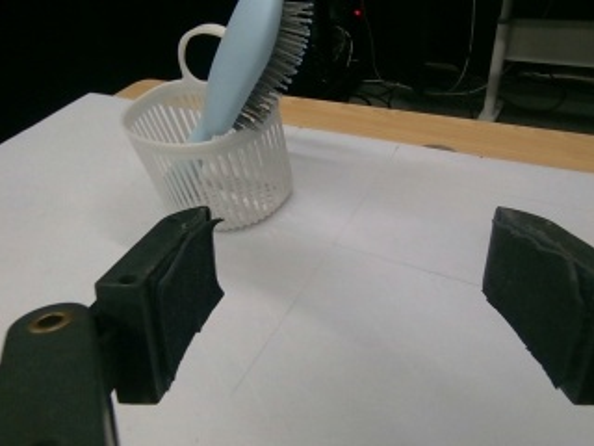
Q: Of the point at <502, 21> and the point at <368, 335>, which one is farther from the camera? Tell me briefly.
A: The point at <502, 21>, by depth.
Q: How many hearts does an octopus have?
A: An octopus has three hearts.
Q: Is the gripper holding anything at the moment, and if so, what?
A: Nothing, it's empty
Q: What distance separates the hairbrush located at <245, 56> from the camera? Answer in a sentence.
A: Its depth is about 235 millimeters.
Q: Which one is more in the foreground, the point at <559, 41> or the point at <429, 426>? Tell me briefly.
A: The point at <429, 426>, it seems.
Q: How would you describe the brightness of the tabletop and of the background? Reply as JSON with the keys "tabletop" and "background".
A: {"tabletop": "bright", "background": "dark"}
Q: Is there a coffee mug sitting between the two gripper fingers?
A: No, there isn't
